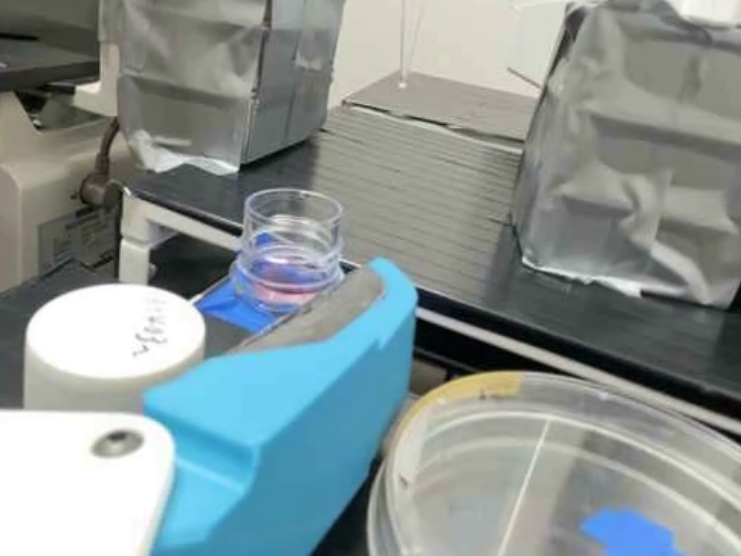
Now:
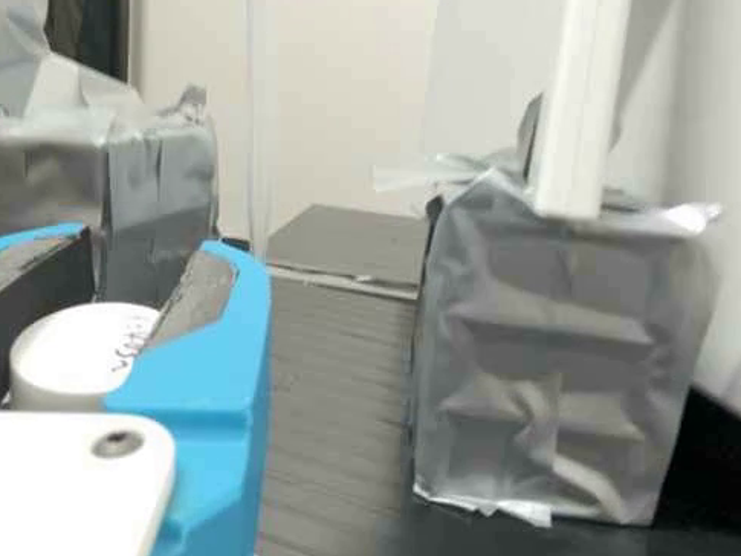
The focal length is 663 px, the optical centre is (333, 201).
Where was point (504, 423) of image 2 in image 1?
[613, 210]
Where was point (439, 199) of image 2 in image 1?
[579, 11]
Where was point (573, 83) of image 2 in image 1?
out of view
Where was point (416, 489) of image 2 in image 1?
[524, 261]
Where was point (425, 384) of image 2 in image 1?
[547, 171]
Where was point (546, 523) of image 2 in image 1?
[636, 294]
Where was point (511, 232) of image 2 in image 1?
[650, 36]
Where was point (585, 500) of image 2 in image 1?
[674, 281]
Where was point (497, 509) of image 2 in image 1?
[594, 280]
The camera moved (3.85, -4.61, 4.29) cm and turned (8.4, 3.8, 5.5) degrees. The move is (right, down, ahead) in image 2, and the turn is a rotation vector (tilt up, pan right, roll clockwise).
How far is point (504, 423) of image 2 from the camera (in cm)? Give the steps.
Same point in image 1: (613, 210)
Lens distortion: small
Without the rotation = (613, 210) rotated by (-8.4, -3.8, -5.5) degrees = (569, 282)
Disparity in y = 282 − 423 = -141 px
Pixels from centre = 282 − 201 = 81 px
Depth = (focal length × move down − pixels from centre × move ahead) ÷ disparity = (663 × (-4.61) − 81 × 4.29) ÷ (-141) = (-3056.43 − 347.49) ÷ (-141) = -3403.92 ÷ (-141) = 24.1 cm
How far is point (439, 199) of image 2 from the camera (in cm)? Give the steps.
Same point in image 1: (579, 11)
Lens distortion: small
Without the rotation = (579, 11) rotated by (-8.4, -3.8, -5.5) degrees = (510, 96)
Disparity in y = 96 − 199 = -103 px
Pixels from centre = 96 − 201 = -105 px
Depth = (focal length × move down − pixels from centre × move ahead) ÷ disparity = (663 × (-4.61) − (-105) × 4.29) ÷ (-103) = (-3056.43 − (-450.45)) ÷ (-103) = -2605.98 ÷ (-103) = 25.3 cm
